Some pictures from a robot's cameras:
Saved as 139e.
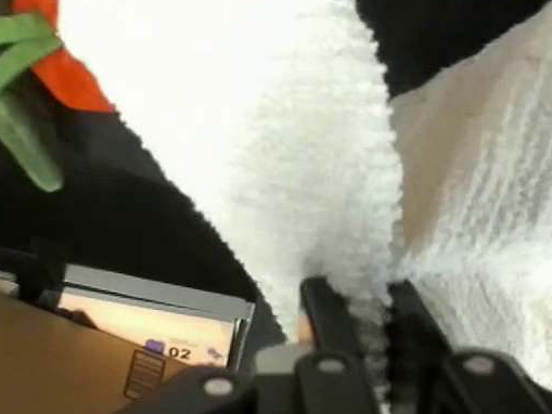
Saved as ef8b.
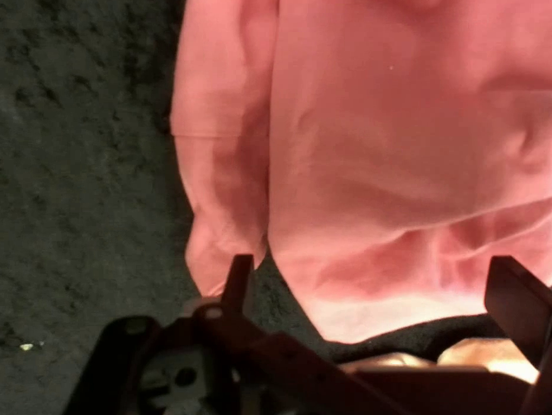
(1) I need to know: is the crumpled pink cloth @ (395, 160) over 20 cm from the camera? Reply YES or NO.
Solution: NO
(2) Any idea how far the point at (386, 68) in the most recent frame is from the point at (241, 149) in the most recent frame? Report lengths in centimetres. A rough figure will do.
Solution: ~7 cm
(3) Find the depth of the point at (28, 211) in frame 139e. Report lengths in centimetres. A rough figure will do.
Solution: ~94 cm
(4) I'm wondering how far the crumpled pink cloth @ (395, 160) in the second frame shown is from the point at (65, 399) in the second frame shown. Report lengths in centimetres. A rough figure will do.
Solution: ~23 cm
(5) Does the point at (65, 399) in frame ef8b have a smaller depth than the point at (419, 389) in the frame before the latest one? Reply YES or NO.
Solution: NO
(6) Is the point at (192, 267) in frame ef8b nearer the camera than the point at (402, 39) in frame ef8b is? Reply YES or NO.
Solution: NO
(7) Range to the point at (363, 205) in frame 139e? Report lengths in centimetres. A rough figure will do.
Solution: ~16 cm
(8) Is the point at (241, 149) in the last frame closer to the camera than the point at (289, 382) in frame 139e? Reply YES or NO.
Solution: NO
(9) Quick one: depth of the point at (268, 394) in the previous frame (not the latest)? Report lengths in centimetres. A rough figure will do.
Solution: ~13 cm
